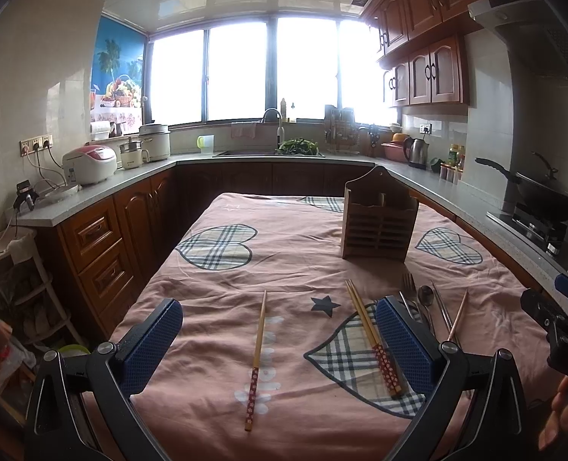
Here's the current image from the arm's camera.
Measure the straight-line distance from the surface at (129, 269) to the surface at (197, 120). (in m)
It comes to 1.698 m.
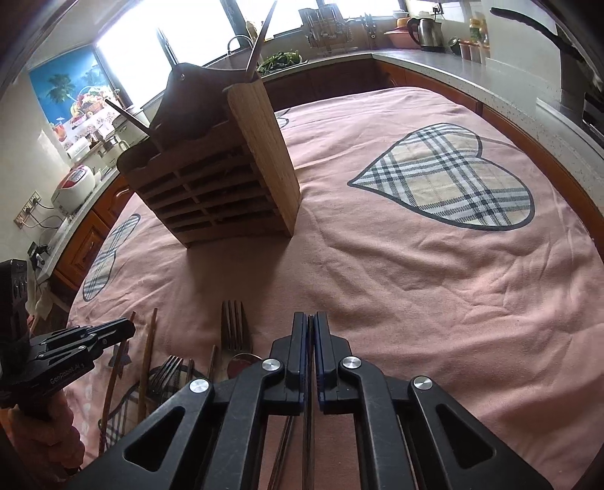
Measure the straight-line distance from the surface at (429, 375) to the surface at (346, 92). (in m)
It comes to 1.330 m.
